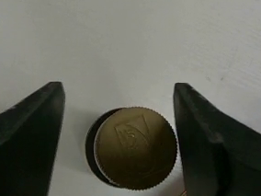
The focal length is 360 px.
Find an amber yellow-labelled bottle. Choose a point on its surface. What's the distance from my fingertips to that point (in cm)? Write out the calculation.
Where the fingertips would meet: pixel (116, 91), depth ≈ 14.9 cm
Amber yellow-labelled bottle: pixel (135, 146), depth ≈ 12.3 cm
Forward = object depth - fingertip depth = 12.3 - 14.9 = -2.6 cm
Right of the fingertips ≈ 0.7 cm
Down from the fingertips ≈ 1.6 cm
Distance = sqrt(forward^2 + right^2 + down^2) = sqrt((-2.6)^2 + 0.7^2 + 1.6^2) = 3.1 cm
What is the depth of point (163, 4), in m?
0.301
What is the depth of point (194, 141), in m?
0.099
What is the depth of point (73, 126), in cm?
26.8
